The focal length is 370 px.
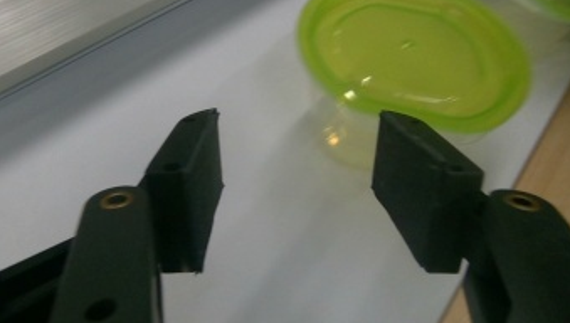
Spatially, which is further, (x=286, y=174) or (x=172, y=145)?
(x=286, y=174)

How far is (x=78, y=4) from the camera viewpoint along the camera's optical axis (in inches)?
9.35

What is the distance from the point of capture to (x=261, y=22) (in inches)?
10.42

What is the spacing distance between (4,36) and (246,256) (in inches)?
7.96

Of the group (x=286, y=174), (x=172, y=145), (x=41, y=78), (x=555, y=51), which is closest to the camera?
(x=172, y=145)

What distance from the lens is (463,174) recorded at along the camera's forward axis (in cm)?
7.7

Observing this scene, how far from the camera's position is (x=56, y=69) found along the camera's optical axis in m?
0.221

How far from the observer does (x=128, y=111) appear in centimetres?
20.9

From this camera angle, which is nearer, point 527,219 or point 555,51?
point 527,219

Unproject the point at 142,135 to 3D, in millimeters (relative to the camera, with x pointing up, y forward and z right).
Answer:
(15, 201, -80)

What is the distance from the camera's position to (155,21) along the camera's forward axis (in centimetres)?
25.5

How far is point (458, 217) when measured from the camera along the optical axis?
0.264 feet

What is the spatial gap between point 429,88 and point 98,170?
0.166 metres

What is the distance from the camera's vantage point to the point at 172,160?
0.275 feet

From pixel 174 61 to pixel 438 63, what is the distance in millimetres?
160

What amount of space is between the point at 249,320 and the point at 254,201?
56mm

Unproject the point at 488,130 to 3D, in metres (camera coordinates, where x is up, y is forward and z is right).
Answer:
(0.013, 0.151, 0.083)

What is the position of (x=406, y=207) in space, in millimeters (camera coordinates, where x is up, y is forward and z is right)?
(-12, 93, 30)

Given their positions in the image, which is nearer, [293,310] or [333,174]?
[293,310]

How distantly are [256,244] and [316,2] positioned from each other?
120 millimetres

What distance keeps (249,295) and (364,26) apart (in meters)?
0.136

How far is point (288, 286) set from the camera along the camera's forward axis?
0.162 meters

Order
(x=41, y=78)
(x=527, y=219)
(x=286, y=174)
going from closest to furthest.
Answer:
1. (x=527, y=219)
2. (x=286, y=174)
3. (x=41, y=78)
